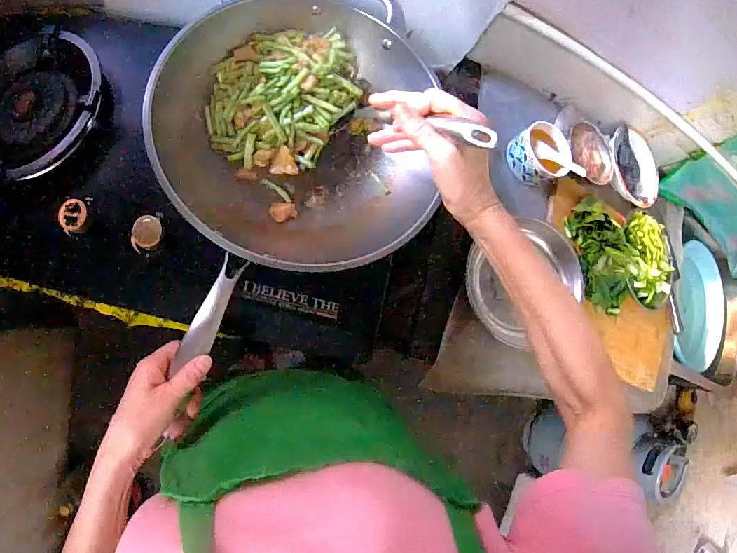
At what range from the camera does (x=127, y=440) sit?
298 millimetres

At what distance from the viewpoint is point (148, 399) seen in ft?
1.045

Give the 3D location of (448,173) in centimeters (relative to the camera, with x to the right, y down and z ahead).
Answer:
(6.4, -8.1, 33.2)

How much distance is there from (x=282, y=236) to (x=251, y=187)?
2.98 inches

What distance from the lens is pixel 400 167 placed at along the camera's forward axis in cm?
54.7

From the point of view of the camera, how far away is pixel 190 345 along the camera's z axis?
1.206 ft

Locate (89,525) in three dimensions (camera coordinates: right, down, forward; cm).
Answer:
(-22.8, 21.1, 26.0)

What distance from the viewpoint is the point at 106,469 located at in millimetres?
282

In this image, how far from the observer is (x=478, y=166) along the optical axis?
1.122ft

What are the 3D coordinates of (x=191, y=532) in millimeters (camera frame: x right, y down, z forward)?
(-90, 137, 185)

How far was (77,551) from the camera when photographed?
0.813ft

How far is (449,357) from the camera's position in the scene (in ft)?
1.880

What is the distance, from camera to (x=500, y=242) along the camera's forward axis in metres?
0.347
